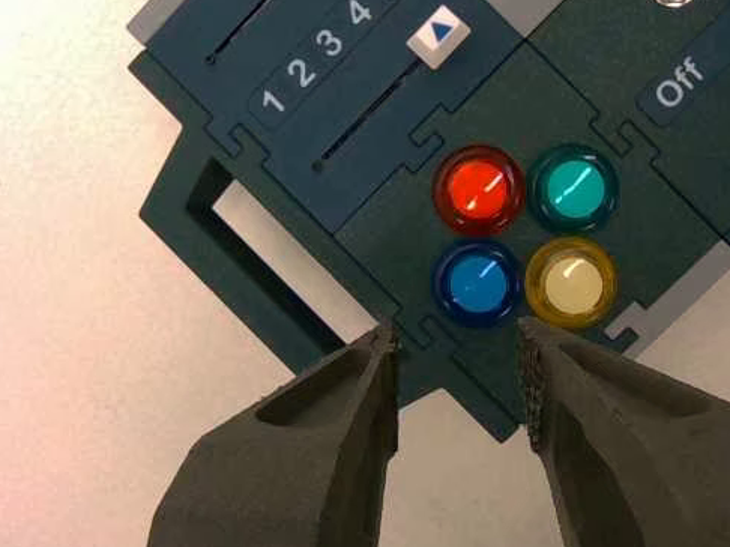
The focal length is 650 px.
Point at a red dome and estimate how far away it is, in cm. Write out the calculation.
Location: (478, 188)
Edges: (433, 190), (524, 190)
Apparent size = 524 − 433 = 91 px
Actual size ≈ 3.2 cm
Depth = focal length × actual size / apparent size = 650 × 3.2 / 91 = 22.9 cm
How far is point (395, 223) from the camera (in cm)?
23.7
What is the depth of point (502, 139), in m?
0.233
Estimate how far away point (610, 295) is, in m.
0.228
